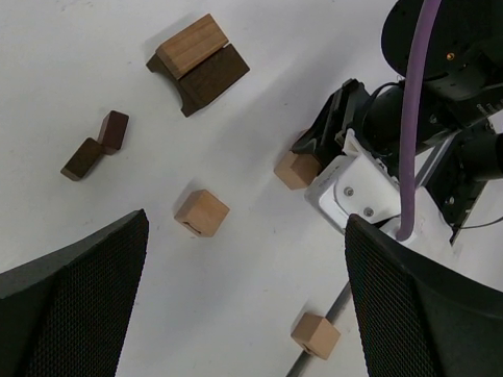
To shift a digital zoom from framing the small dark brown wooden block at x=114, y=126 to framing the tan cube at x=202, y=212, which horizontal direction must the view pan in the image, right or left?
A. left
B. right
B
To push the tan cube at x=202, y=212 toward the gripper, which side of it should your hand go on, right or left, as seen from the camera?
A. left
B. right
A
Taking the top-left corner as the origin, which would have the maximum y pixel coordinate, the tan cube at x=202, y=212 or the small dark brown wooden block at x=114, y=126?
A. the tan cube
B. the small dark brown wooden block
A
